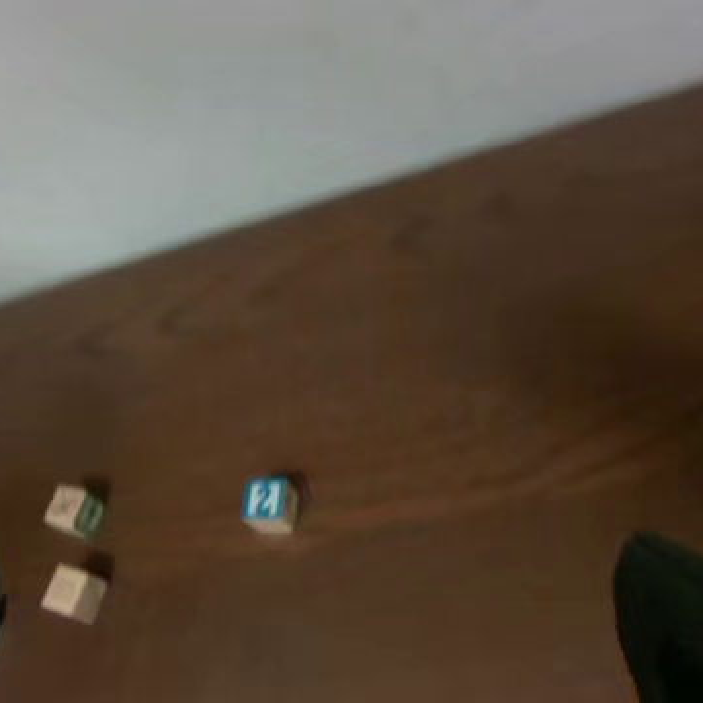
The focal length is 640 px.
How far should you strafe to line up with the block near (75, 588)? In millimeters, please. 165 millimeters to the left
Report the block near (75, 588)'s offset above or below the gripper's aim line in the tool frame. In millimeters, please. 282 millimeters down
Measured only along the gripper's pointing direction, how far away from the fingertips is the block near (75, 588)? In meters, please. about 0.276 meters
